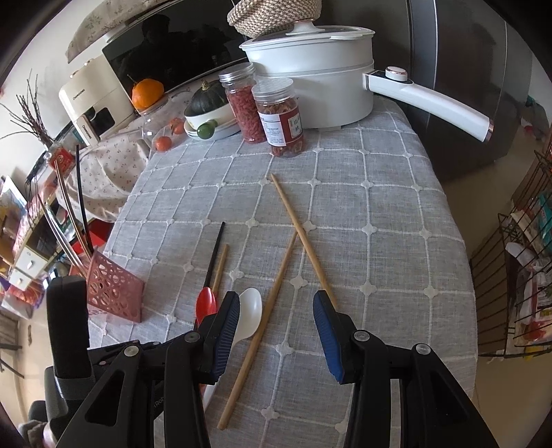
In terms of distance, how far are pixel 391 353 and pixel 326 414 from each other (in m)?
0.140

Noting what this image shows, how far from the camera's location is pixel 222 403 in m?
0.167

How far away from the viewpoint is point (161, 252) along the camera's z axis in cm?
28.4

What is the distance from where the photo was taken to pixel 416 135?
0.278 m

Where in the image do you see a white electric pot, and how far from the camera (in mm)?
(317, 83), 240 mm

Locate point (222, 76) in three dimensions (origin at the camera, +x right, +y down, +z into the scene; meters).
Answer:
(-0.085, -0.252, 0.242)

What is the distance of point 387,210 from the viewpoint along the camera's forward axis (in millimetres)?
231

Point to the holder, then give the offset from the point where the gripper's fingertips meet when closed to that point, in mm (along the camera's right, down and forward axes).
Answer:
(114, 289), offset (-206, 23, 76)

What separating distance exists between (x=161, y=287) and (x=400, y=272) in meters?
0.293

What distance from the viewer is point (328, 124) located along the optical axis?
30.9 centimetres

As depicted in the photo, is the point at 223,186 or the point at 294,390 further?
the point at 223,186

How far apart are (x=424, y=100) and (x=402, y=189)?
142 mm

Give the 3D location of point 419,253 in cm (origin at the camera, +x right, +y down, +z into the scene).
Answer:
(15.5, 1.2, 19.6)

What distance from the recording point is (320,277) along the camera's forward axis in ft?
0.689

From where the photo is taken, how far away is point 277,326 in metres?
0.199

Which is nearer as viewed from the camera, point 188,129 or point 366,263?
point 366,263

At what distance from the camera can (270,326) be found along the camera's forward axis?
7.89 inches

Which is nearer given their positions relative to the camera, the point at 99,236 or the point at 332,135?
the point at 332,135

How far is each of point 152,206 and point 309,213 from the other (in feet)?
0.935

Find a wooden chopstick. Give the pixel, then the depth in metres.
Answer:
(266, 310), 0.210 metres

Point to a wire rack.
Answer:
(518, 276)
